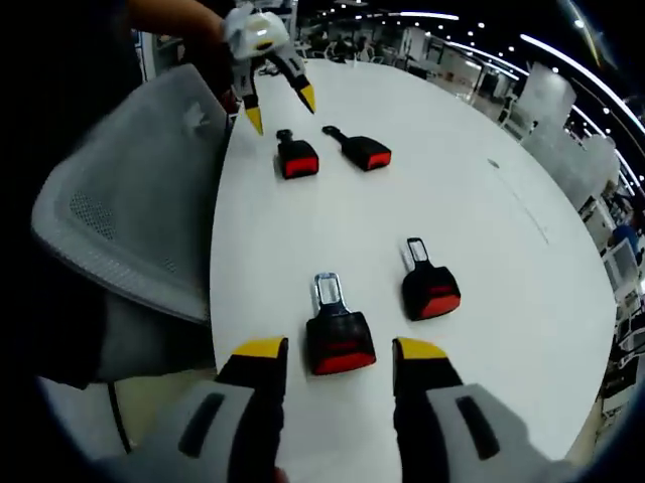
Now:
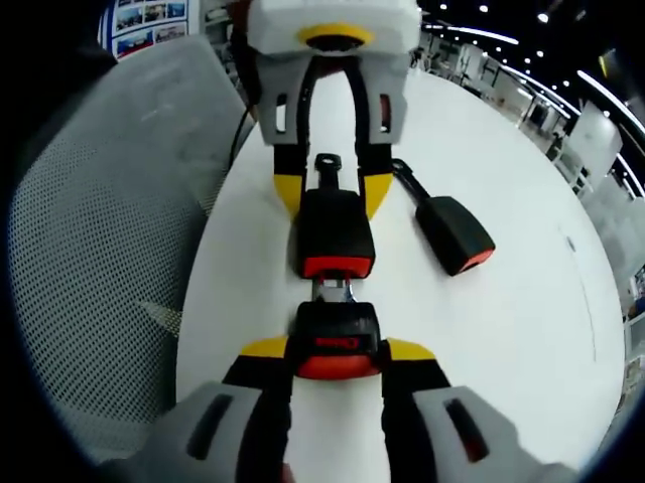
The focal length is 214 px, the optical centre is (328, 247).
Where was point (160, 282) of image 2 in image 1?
[195, 203]
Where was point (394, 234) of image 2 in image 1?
[329, 159]
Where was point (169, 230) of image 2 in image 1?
[197, 178]
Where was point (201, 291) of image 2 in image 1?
[224, 199]
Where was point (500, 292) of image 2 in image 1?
[409, 180]
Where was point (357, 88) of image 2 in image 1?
[294, 88]
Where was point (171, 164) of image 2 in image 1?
[193, 143]
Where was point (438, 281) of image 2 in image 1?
[359, 175]
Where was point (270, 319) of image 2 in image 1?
[266, 200]
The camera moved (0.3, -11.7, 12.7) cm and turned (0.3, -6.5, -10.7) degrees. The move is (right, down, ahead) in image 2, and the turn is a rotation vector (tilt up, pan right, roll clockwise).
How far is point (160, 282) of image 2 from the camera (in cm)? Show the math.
Match in image 1: (195, 203)
Lens distortion: too large to triangulate
Depth ≈ 13.7 cm
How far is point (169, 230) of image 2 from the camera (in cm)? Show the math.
Match in image 1: (197, 178)
Lens distortion: too large to triangulate
Depth ≈ 15.4 cm
